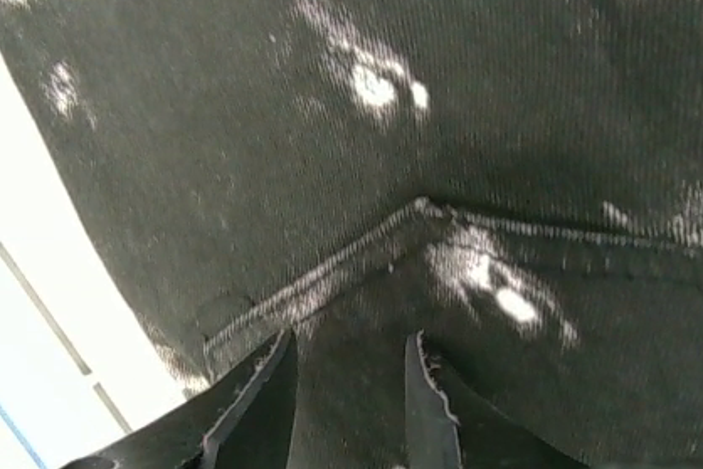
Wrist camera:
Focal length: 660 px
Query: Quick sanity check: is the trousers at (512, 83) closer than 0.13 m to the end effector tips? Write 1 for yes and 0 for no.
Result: 1
